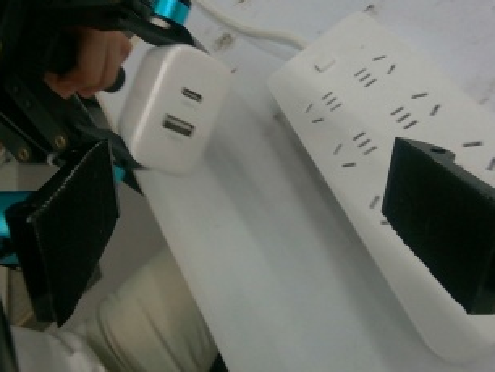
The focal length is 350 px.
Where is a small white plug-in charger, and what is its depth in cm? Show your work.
Location: (181, 84)
Edge pixels: (149, 166), (195, 49)
Apparent span = √((195 - 149)² + (166 - 49)²) = 126 px
Real span ≈ 4.7 cm
Depth = focal length · real span / apparent span = 350 · 4.7 / 126 = 13.1 cm
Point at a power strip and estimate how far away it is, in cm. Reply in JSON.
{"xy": [363, 94], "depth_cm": 22.2}
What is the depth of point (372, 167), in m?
0.20
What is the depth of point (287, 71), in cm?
27.1
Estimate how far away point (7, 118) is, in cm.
16.8
